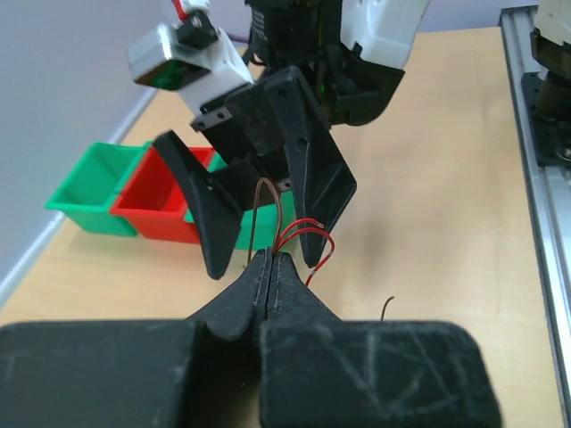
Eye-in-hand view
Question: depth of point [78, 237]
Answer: Point [78, 237] sits 57 centimeters from the camera.

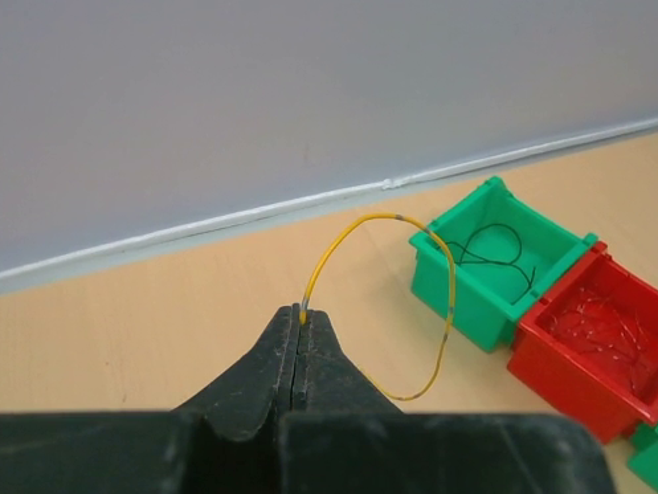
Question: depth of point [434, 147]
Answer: Point [434, 147] sits 65 centimeters from the camera.

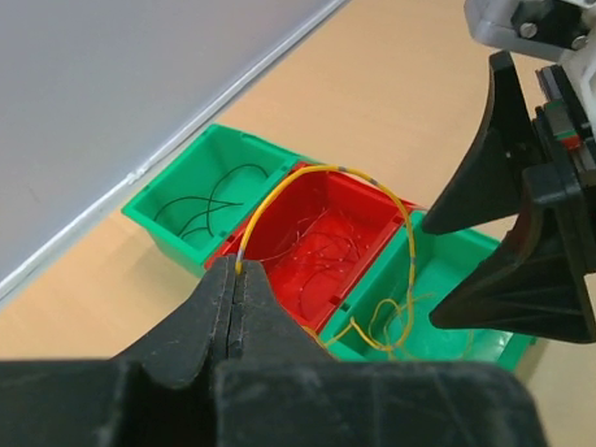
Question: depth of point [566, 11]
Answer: Point [566, 11] sits 19 centimeters from the camera.

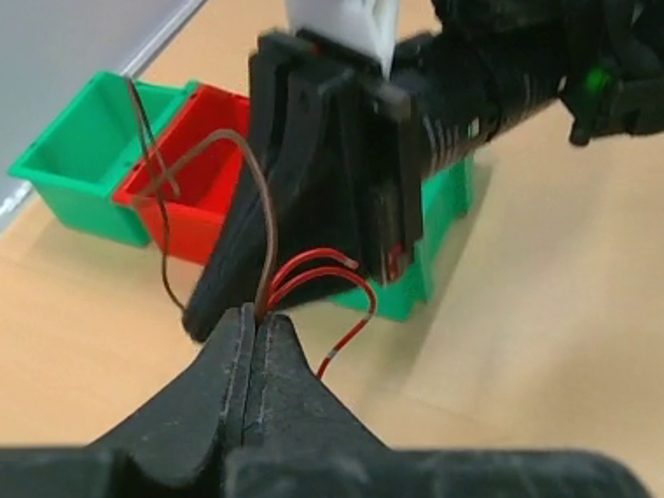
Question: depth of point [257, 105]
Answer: Point [257, 105] sits 27 centimeters from the camera.

